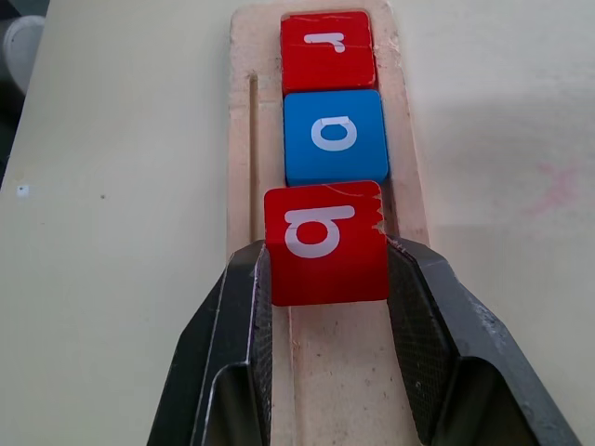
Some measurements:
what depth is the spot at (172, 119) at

about 135 mm

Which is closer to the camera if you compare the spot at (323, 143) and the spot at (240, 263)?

the spot at (240, 263)

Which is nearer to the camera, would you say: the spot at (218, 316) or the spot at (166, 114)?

the spot at (218, 316)

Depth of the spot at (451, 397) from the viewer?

about 61 mm

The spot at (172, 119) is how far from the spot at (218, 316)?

about 93 mm

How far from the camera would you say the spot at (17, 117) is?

about 143 mm

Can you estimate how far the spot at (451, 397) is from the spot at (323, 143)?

about 83 mm

